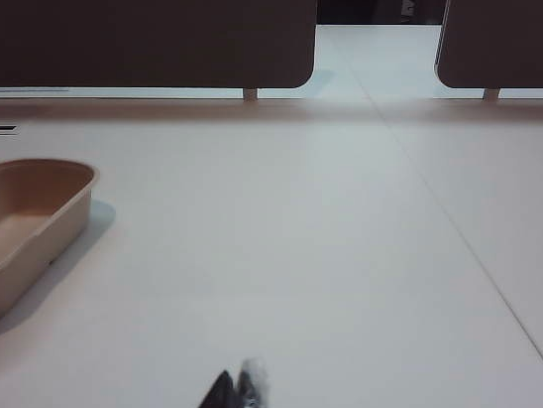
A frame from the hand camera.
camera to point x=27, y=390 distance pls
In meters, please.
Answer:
Roughly 0.27 meters.
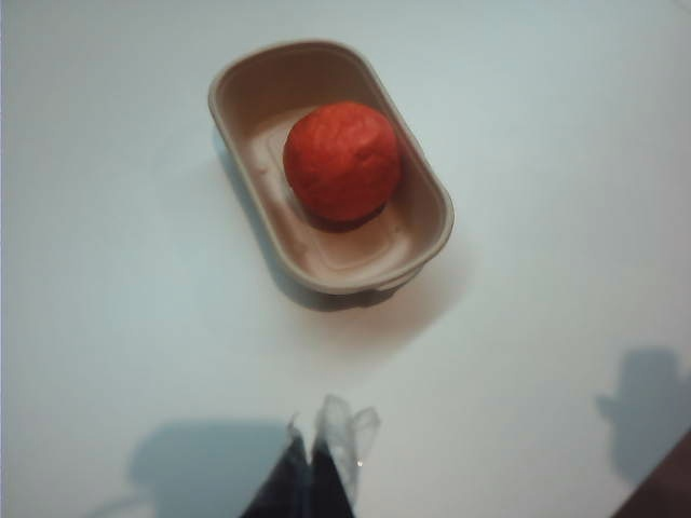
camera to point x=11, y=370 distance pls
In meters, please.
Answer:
Roughly 0.29 meters.
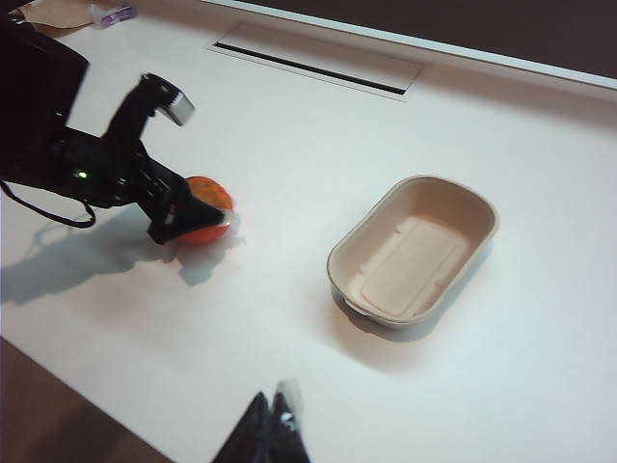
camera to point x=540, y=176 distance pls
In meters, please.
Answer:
Roughly 0.55 meters.
